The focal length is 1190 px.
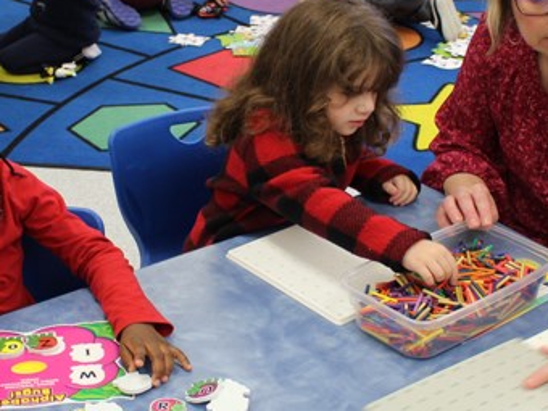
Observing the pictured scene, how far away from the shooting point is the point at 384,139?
2097mm

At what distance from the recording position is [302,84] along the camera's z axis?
1964 millimetres

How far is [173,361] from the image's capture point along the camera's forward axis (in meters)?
1.51

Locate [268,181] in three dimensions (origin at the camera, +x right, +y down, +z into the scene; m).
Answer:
(-0.01, -0.04, 1.90)

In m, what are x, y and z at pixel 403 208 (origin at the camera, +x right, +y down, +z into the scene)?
(0.21, 0.00, 1.94)

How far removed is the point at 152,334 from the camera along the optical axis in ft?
5.02

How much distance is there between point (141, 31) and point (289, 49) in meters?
2.96

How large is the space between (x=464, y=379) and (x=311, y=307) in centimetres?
29

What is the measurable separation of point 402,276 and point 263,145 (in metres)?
0.39

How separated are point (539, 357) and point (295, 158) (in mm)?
601

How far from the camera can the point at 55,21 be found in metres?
4.39

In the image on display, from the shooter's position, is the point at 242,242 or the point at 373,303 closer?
the point at 373,303

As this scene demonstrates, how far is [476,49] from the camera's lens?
2.05m

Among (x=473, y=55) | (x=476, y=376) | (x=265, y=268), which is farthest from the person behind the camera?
(x=473, y=55)

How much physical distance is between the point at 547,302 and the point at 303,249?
1.21 feet

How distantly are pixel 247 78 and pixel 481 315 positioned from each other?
691 millimetres

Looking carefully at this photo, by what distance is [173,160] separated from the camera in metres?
2.24

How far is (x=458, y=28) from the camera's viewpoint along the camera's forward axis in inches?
184

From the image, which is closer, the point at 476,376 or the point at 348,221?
the point at 476,376

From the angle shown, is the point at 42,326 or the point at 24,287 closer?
the point at 42,326

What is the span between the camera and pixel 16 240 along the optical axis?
186cm

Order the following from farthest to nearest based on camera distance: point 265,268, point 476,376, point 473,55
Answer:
point 473,55, point 265,268, point 476,376

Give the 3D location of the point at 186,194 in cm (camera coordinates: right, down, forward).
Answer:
(-17, -2, 227)
